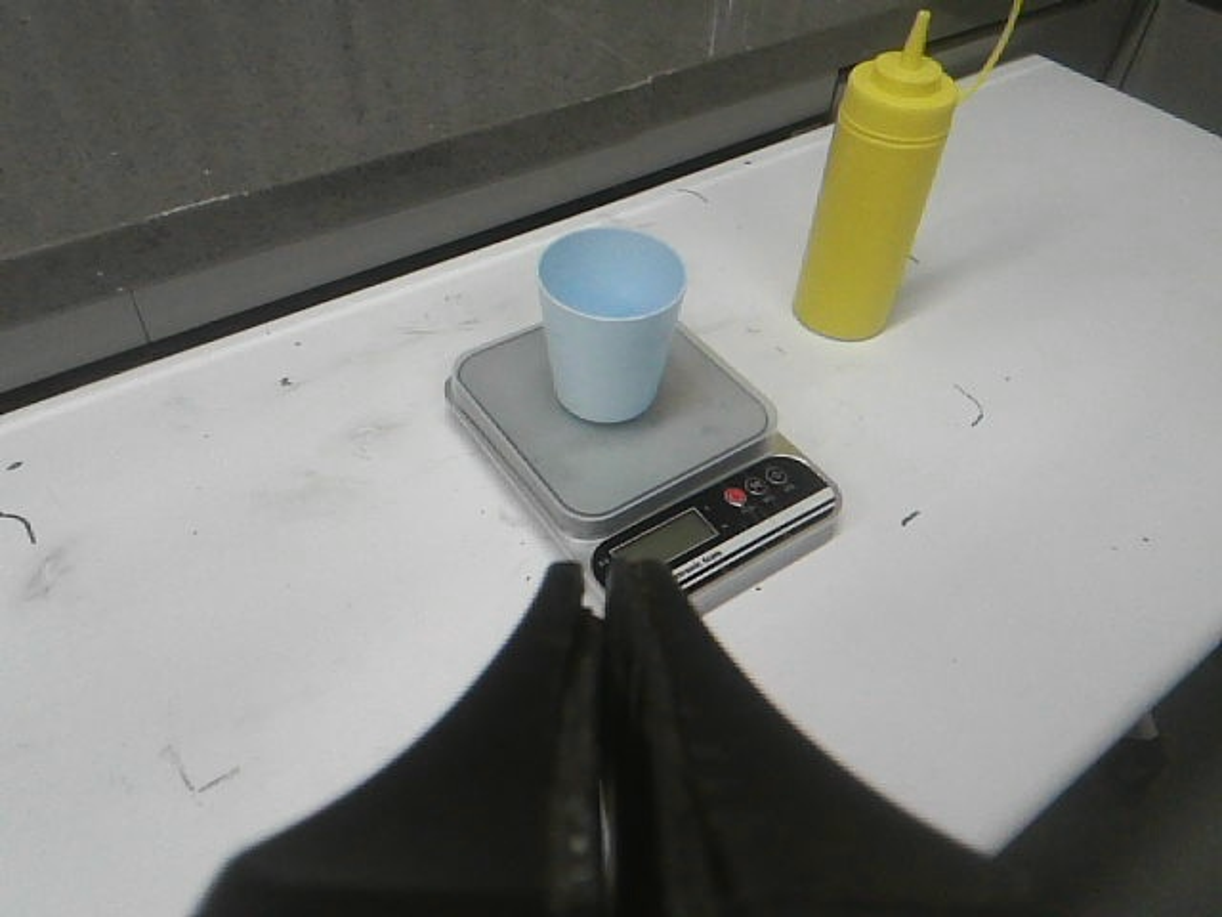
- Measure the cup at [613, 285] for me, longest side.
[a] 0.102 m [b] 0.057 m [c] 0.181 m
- a
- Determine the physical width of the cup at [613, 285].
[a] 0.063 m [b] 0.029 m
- a
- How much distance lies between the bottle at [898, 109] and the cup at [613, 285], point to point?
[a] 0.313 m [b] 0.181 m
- b
